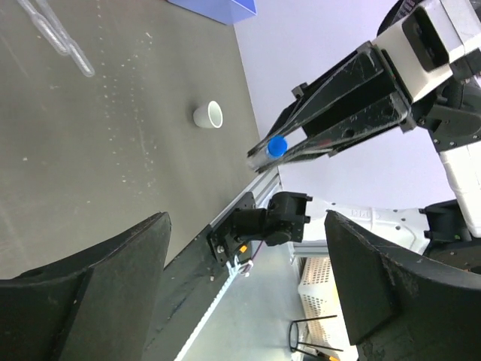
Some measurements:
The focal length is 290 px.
What translation vector, in inches, points from the camera to the white round cup? Axes: x forward, y right, z down. Answer: (19.0, -2.4, -4.1)
